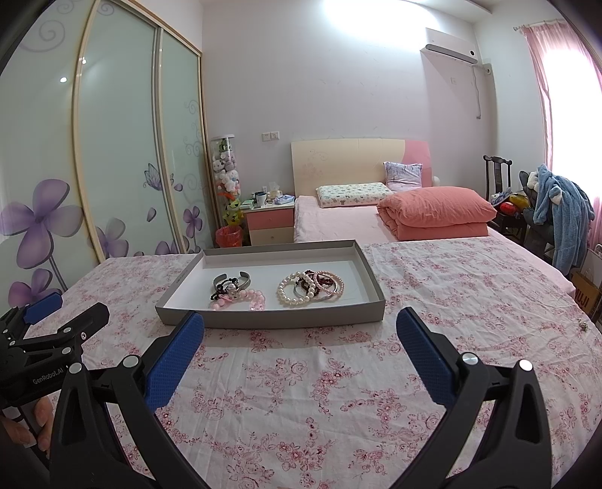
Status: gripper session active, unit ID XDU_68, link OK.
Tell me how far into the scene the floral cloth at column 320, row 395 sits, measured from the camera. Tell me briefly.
About 0.19 m.

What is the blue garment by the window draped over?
It's draped over a chair that is piled with things.

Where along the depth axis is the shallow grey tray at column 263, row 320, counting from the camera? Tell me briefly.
Somewhere near 0.28 m.

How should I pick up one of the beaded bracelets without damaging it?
Grip it gently by the beads and lift slowly, so it doesn't snag on the others or strain its string.

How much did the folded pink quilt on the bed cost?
I can't tell its price from a photo.

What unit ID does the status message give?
XDU_68

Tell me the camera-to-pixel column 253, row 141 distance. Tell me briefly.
Its depth is about 2.18 m.

